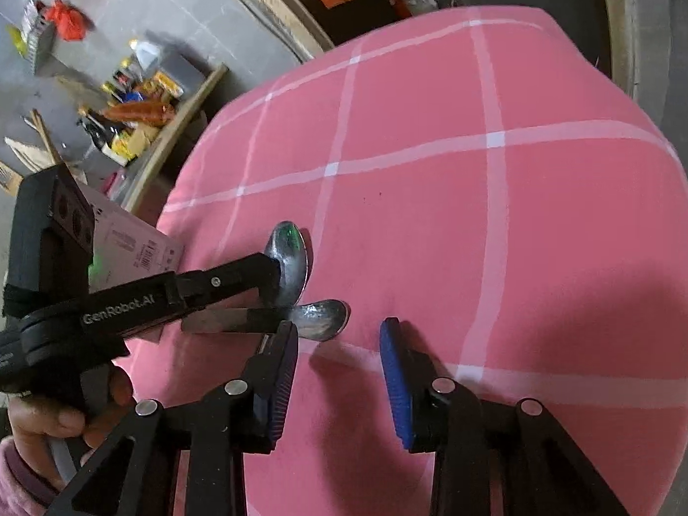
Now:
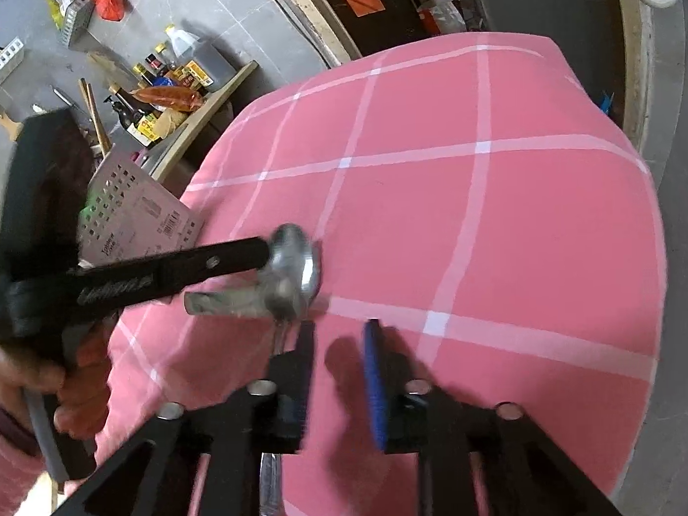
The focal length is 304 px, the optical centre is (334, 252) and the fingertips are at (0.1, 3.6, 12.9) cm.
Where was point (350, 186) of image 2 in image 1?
[341, 197]
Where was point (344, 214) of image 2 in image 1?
[338, 232]
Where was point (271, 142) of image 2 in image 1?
[246, 152]
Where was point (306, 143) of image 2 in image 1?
[285, 149]
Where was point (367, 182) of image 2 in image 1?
[360, 191]
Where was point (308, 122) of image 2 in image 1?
[285, 125]
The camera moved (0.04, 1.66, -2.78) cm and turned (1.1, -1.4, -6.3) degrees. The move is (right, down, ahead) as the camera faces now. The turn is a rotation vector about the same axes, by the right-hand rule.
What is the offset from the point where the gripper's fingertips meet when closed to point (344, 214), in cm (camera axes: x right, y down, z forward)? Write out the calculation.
In image 1: (338, 232)
Lens distortion: small
Corrected for the turn = (338, 232) rotated by (-1.1, 1.4, 6.3) degrees = (347, 239)
Shift in y = 239 − 214 = 25 px
Pixels from centre = 239 − 252 = -13 px
Depth = (focal length × move down − pixels from centre × move ahead) / shift = (304 × 1.66 − (-13) × (-2.78)) / 25 = (504.64 − 36.14) / 25 = 468.5 / 25 = 18.7 cm
Right of the camera = (x − centre x) × depth / focal length = (344 − 334) × 18.7 / 304 = 0.6 cm
Down from the camera = (y − centre y) × depth / focal length = (214 − 252) × 18.7 / 304 = -2.3 cm
Offset = (right, down, depth) − fingertips = (0.6, -2.3, 18.7) − (0.1, 3.6, 12.9) = (0.5, -5.9, 5.8) cm
Between the fingers? no
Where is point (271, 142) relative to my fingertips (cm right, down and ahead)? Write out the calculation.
In image 1: (246, 152)
Lens distortion: small
Corrected for the turn = (246, 152) rotated by (-1.1, 1.4, 6.3) degrees = (266, 151)
Shift in y = 151 − 142 = 9 px, too small to triangulate
Depth by eye ≈ 29.3 cm
Right of the camera ≈ -6.5 cm
Down from the camera ≈ -11.3 cm
Offset = (right, down, depth) − fingertips = (-6.5, -11.3, 29.3) − (0.1, 3.6, 12.9) = (-6.6, -14.9, 16.4) cm
Between the fingers? no
